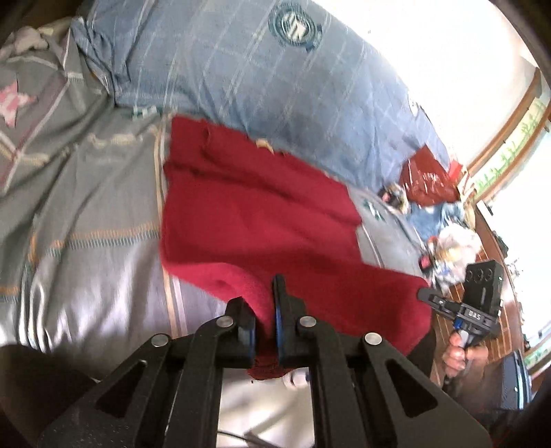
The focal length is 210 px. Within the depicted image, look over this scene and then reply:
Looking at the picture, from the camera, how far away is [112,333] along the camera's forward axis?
0.442 feet

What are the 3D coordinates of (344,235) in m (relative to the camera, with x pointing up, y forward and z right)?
(-0.020, 0.381, 0.150)

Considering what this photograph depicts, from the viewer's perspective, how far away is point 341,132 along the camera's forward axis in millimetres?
564

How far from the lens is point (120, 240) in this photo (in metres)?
0.187

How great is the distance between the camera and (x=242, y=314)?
0.086 meters

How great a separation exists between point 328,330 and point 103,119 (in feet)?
1.434

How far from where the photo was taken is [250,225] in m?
0.277

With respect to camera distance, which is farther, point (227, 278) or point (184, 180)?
point (184, 180)

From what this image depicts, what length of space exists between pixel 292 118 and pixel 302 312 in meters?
0.517

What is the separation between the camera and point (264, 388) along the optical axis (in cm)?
17.2

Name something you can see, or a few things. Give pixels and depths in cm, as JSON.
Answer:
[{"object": "grey patterned bed sheet", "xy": [93, 221], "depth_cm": 17.6}, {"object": "big blue striped pillow", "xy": [262, 76], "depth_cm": 40.8}, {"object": "red knitted garment", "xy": [255, 214], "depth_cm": 29.6}]

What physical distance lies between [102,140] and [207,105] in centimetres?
25.3

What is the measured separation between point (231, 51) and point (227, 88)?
3.69 inches

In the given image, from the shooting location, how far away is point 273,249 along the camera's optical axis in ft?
0.883

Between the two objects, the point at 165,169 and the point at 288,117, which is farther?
the point at 288,117

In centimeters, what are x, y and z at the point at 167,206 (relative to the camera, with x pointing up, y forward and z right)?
(2.2, 23.3, -11.6)

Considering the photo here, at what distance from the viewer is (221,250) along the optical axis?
23.4cm

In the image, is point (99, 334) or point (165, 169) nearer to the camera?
point (99, 334)
